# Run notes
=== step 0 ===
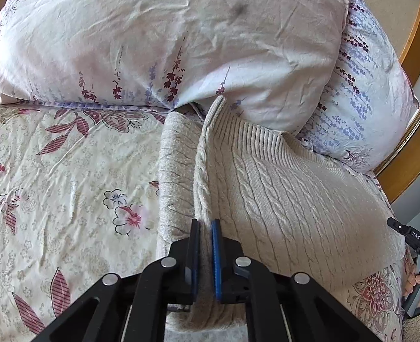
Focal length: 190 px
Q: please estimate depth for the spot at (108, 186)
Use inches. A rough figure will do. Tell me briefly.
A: 5 in from the camera.
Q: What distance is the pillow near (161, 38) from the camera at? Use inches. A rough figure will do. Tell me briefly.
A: Roughly 6 in.
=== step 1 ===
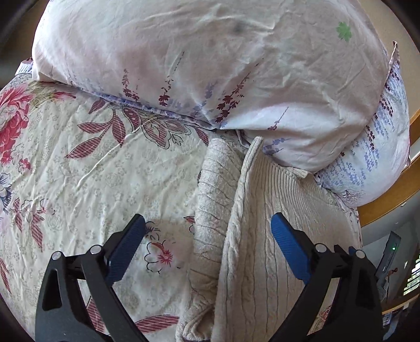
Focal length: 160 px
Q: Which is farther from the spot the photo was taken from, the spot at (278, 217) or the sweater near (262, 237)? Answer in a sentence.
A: The more distant is the sweater near (262, 237).
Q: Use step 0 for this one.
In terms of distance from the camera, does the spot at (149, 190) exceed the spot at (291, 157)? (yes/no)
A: no
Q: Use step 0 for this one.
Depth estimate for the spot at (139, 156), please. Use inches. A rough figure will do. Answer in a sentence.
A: I'd estimate 7 in.
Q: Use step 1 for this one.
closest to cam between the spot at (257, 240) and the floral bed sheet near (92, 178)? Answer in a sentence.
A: That's the floral bed sheet near (92, 178).
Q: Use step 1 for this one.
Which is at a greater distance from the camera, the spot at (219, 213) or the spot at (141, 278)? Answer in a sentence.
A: The farther one is the spot at (219, 213).
